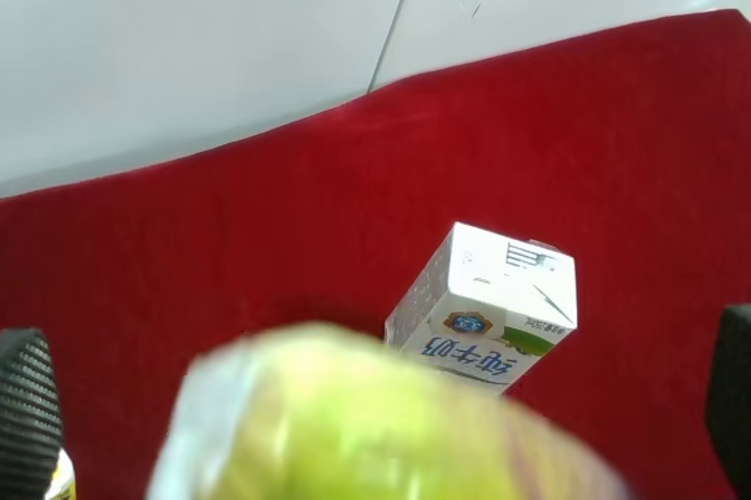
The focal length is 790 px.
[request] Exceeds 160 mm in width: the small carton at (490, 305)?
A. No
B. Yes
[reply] A
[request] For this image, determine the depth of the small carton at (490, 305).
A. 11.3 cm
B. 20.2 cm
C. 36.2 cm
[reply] C
